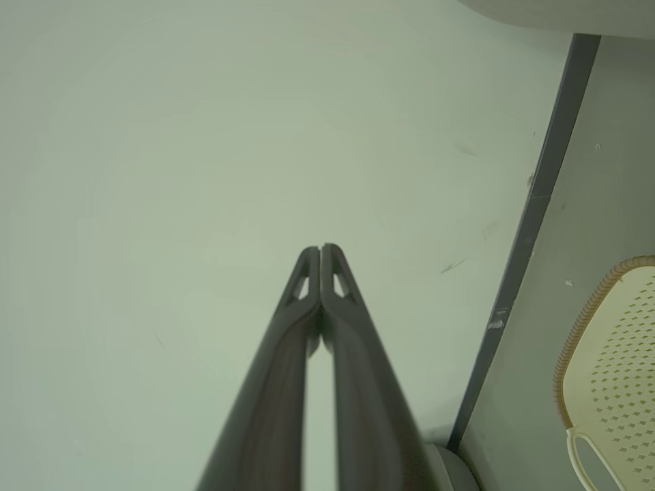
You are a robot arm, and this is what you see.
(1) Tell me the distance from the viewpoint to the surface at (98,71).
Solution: Somewhere near 40.6 centimeters.
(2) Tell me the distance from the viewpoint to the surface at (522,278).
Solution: Somewhere near 75.5 centimeters.
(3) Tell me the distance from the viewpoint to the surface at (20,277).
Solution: Somewhere near 55.6 centimeters.
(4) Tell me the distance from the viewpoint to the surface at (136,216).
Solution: Somewhere near 53.4 centimeters.
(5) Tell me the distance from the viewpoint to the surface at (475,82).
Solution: Somewhere near 50.3 centimeters.
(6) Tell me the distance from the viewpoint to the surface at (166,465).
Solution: Somewhere near 103.3 centimeters.
